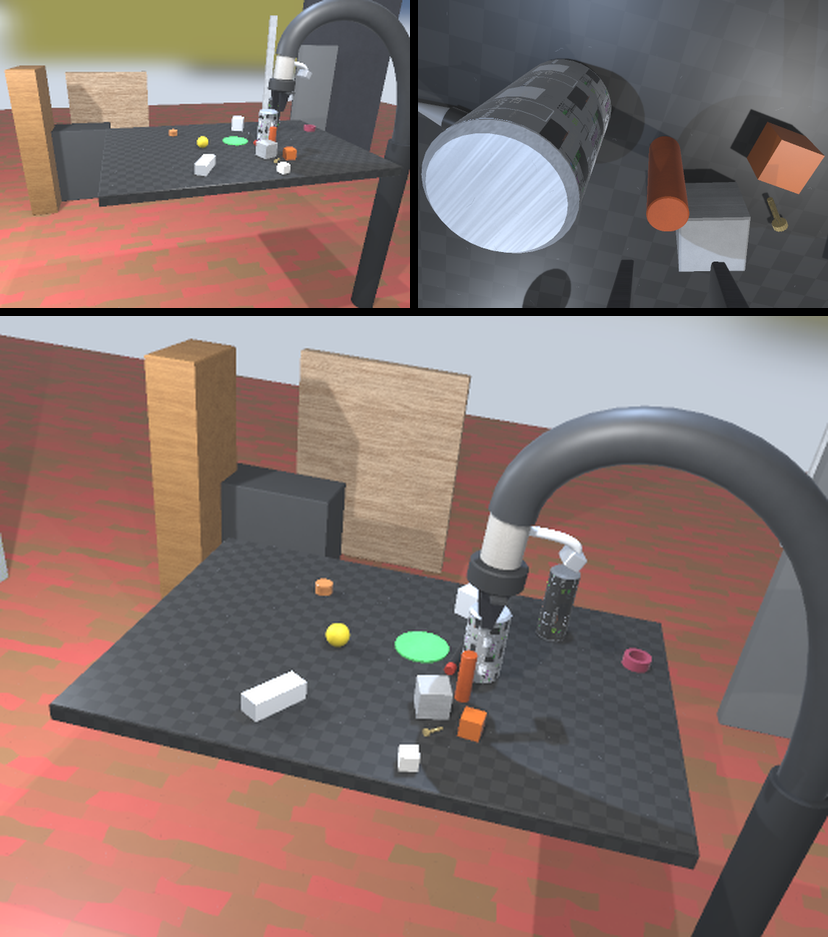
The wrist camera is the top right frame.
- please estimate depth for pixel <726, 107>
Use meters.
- Roughly 0.246 m.
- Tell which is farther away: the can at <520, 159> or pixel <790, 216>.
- Pixel <790, 216> is the more distant one.
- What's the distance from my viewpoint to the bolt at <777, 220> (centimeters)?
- The depth is 27.5 cm.
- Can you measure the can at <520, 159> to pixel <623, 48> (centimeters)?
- 12.8 cm or so.
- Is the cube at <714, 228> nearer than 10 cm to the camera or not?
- No
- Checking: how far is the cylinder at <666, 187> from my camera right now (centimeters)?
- Around 19.5 cm.
